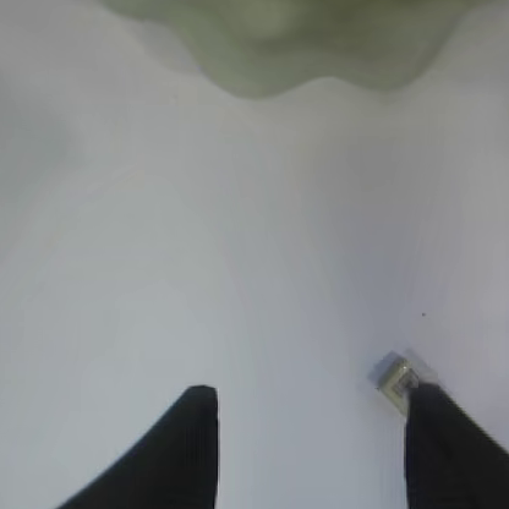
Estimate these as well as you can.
Input: State the lateral offset of the eraser @ (x=393, y=379) with respect to the gripper tips.
A) 1.8 inches to the left
B) 1.8 inches to the right
Output: B)
Input: After going 17 inches forward, am I still short of the eraser @ (x=393, y=379)?
A) Yes
B) No
Output: B)
